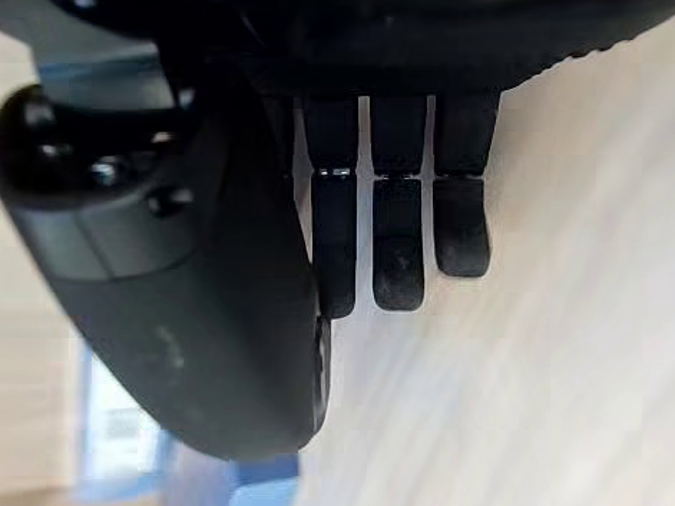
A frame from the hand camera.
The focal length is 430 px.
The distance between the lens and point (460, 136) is 11 cm.
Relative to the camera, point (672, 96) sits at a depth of 7 cm.
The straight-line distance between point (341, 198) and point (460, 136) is 4 cm.
